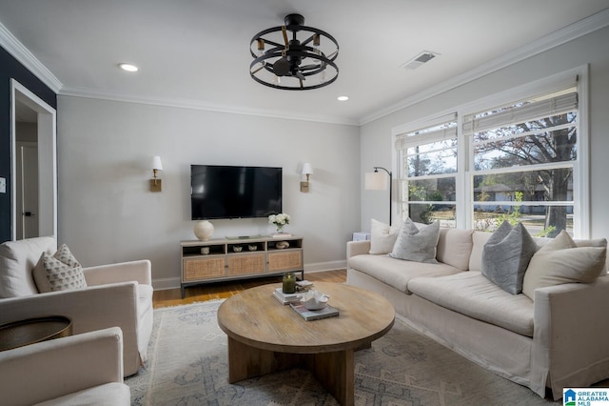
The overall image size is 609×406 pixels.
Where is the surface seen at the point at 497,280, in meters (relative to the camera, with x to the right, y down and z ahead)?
(1.48, 0.59, 2.32)

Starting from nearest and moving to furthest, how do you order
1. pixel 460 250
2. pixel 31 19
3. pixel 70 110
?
pixel 31 19
pixel 460 250
pixel 70 110

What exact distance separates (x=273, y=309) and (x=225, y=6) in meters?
2.10

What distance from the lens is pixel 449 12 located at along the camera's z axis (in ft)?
7.18

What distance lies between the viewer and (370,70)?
10.4 feet

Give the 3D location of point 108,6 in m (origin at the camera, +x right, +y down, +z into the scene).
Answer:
(-1.35, -1.35, 2.07)

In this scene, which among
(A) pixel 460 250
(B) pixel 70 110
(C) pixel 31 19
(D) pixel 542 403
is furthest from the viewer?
(B) pixel 70 110

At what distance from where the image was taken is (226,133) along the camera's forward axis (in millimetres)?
4344

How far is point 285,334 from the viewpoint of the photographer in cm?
163

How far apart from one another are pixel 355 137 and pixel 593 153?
325 centimetres

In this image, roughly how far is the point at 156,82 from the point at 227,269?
238cm

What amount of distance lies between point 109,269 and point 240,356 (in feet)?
4.52

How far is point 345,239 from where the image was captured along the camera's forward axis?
5.14 m

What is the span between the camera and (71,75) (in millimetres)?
3271

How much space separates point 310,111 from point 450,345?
355 cm

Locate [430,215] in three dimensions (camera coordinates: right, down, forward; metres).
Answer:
(1.65, 0.17, 3.97)

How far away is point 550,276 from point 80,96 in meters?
4.96

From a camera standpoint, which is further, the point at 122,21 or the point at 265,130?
the point at 265,130

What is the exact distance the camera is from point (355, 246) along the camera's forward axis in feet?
12.1

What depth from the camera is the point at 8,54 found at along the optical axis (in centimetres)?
251

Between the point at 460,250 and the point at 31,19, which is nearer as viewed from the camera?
the point at 31,19

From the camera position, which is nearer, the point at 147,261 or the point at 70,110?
the point at 147,261

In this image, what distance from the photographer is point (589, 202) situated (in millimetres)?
2361
